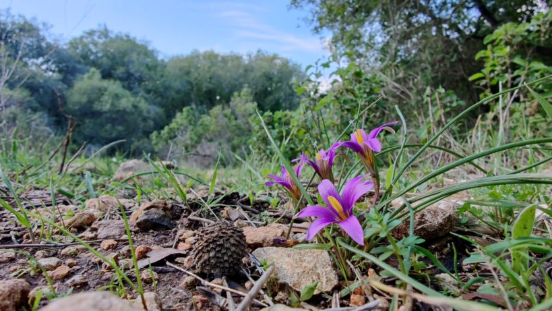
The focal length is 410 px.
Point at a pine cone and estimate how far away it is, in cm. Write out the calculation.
Position in the image: (218, 249)
Opposite edges: (189, 266), (243, 234)
Size in the image = √((243 − 189)² + (266 − 234)²) = 63 px
Actual size ≈ 3.1 cm
Distance from the camera = focal length × actual size / size in the image = 410 × 3.1 / 63 = 20.2 cm
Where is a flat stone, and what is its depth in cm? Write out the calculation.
Position in the image: (300, 266)
Opposite edges: (253, 251), (338, 279)
Size in the image = √((338 − 253)² + (279 − 251)²) = 89 px
Actual size ≈ 4.3 cm
Distance from the camera = focal length × actual size / size in the image = 410 × 4.3 / 89 = 19.8 cm
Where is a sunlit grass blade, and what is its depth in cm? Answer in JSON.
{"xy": [473, 108], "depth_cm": 21.3}
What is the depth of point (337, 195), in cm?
18.3
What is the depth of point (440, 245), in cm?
21.7
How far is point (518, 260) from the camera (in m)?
0.16
